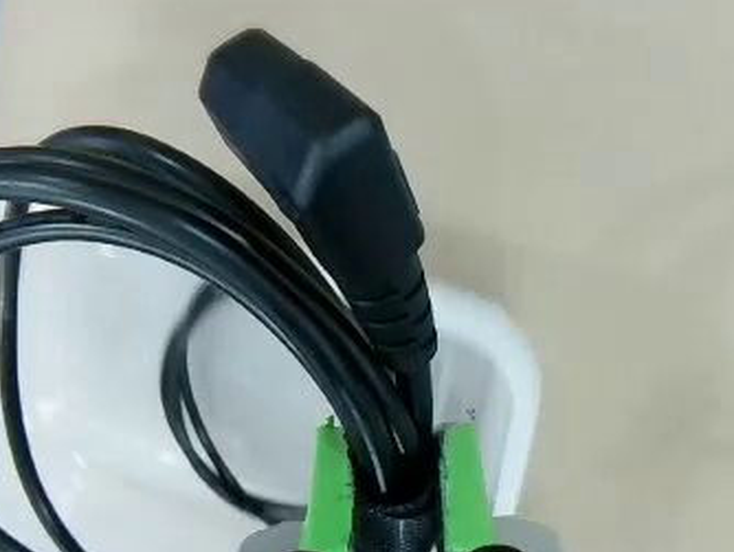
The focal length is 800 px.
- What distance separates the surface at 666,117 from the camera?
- 367 mm.
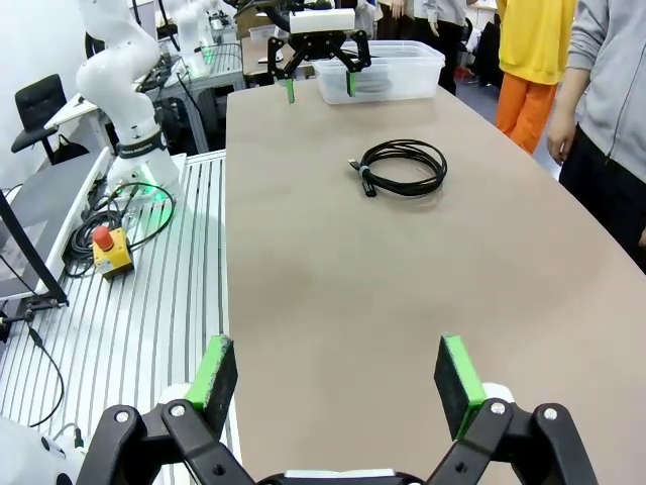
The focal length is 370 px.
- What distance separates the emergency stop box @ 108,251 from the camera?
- 651 mm.
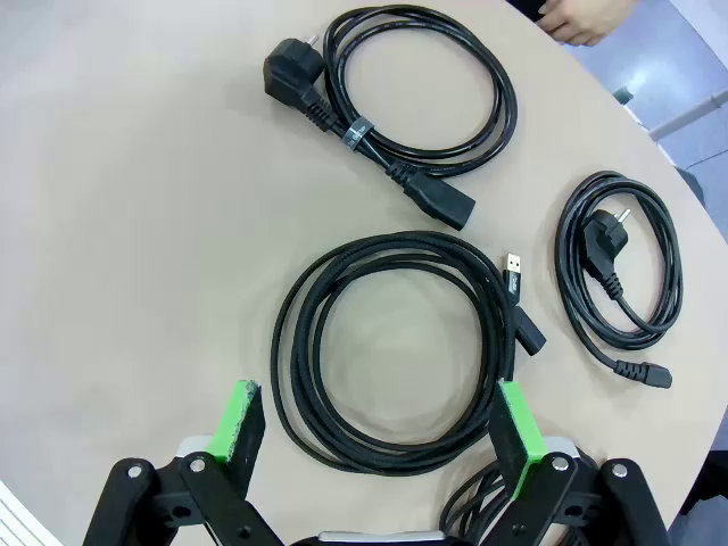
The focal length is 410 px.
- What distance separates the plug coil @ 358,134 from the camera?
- 250 mm.
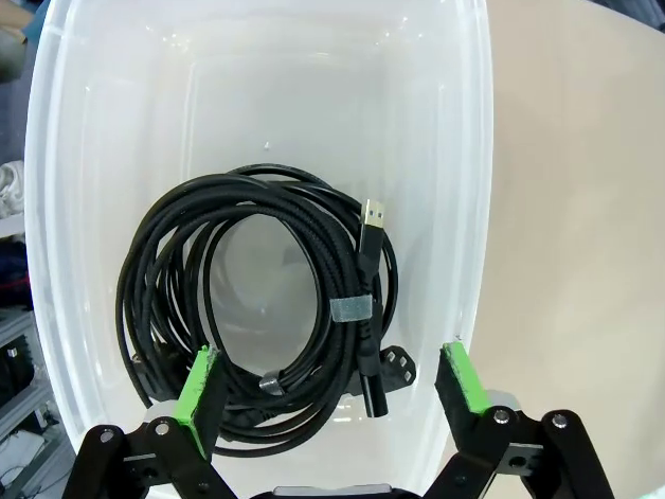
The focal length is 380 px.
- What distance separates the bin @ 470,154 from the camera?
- 150 mm.
